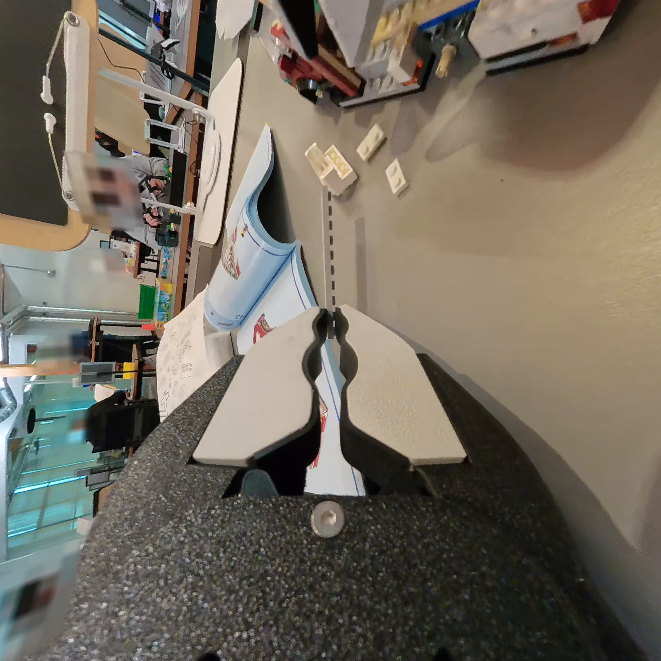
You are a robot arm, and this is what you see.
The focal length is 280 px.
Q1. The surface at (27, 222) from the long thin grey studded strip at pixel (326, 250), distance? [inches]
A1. Around 18 in.

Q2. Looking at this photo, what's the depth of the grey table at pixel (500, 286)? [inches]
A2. Around 4 in.

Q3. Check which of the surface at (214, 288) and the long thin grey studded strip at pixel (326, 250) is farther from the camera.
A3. The surface at (214, 288).

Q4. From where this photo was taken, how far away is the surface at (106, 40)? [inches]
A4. Around 53 in.

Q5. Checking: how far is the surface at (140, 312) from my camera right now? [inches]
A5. Around 69 in.

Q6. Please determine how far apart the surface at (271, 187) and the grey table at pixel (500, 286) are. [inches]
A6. Around 9 in.

